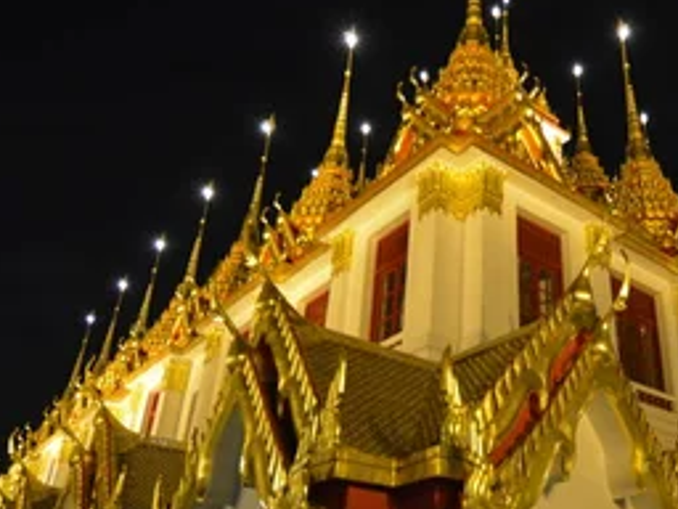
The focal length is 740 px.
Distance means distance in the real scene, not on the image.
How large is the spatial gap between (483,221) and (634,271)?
169 inches

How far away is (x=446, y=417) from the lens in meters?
5.46

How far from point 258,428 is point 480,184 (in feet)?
24.9

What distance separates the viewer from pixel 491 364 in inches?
256

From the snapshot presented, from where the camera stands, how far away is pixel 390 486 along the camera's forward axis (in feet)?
18.3

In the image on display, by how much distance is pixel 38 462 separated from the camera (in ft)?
105

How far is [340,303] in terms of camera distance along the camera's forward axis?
1441 centimetres

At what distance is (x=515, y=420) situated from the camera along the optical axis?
5.76 meters

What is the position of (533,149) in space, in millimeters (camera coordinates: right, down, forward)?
(4248, -2277, 15713)

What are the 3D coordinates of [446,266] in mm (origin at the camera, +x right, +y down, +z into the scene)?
(1779, 201, 11993)

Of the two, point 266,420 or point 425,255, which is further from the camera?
point 425,255

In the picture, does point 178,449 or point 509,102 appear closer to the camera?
point 178,449

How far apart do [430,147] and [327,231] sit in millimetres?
3332

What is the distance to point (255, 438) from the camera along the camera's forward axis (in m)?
6.24

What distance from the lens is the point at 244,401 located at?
6.56 m

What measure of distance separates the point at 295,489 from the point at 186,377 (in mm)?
17528

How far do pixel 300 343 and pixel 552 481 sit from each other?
245 centimetres

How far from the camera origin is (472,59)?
1623 centimetres

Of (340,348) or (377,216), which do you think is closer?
(340,348)

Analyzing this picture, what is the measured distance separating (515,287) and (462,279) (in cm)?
91

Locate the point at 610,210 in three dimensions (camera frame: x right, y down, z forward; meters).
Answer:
(5.51, -0.90, 14.34)

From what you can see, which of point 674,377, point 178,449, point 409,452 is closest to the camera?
point 409,452

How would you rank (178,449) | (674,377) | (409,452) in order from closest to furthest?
(409,452) → (178,449) → (674,377)
